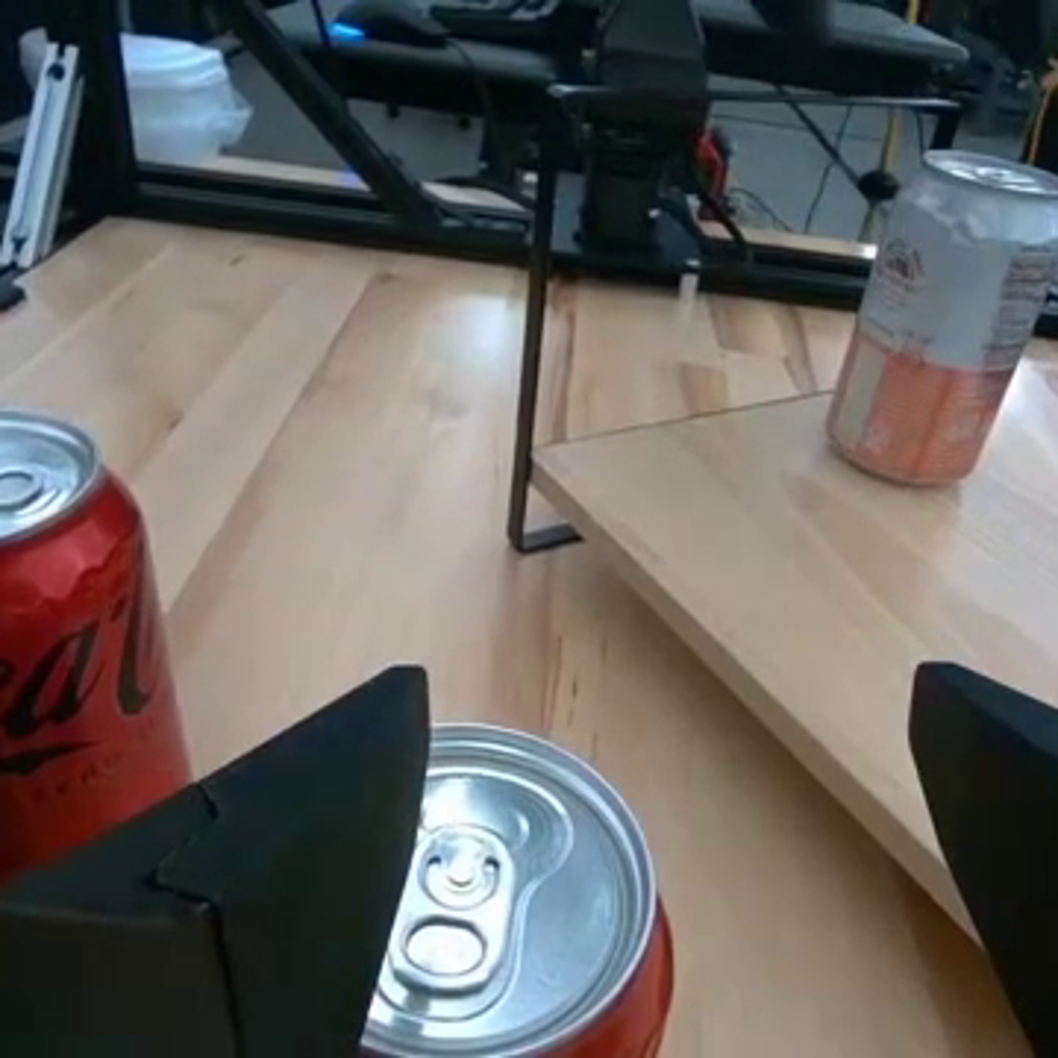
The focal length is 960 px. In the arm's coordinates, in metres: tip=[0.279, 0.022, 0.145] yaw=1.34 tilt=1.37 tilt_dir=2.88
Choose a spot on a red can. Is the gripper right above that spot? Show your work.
Red can: pixel (498, 900)
Spot straight below the gripper: (637, 908)
Offset right in the picture ≈ -0.018 m
Offset up in the picture ≈ 0.000 m
Picture right, in the arm's axes = (cos(yaw), sin(yaw)) = (cos(1.34), sin(1.34)) = (0.229, 0.973)
Picture up, in the arm's axes = (-sin(yaw), cos(yaw)) = (-0.973, 0.229)
Move = offset right * picture right + offset up * picture up = -0.018 * (0.229, 0.973) + 0.000 * (-0.973, 0.229) = (-0.004, -0.018) m
New position = tip + move = (0.279, 0.022) + (-0.004, -0.018) = (0.275, 0.004) m
Distance to move = sqrt((-0.004)^2 + (-0.018)^2) = 0.018 m
Lined up (within 0.02 m)? 0.018 < 0.02, so yes
